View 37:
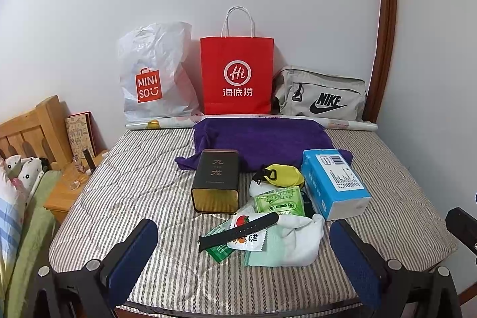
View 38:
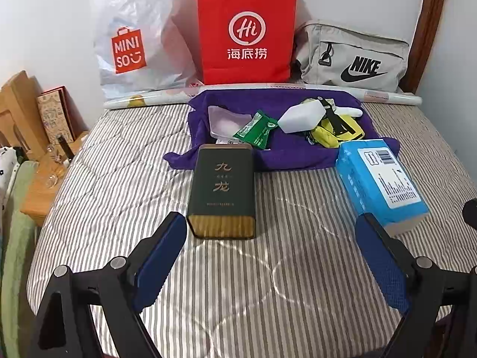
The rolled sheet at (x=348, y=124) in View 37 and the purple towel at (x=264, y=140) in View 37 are 0.327 meters apart.
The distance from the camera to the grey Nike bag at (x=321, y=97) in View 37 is 0.632 meters.
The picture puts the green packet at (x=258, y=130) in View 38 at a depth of 0.408 meters.
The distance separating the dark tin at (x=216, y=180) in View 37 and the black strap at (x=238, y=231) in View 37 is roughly 0.091 meters.
